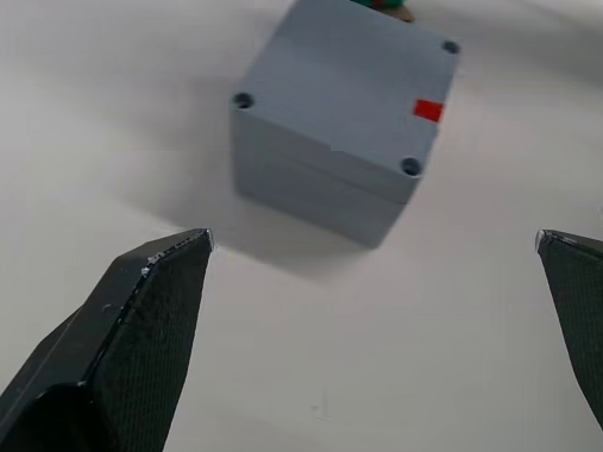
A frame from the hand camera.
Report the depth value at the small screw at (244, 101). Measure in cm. 16.5 cm.
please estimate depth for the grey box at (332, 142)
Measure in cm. 16.0 cm.
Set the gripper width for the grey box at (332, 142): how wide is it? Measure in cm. 7.0 cm.
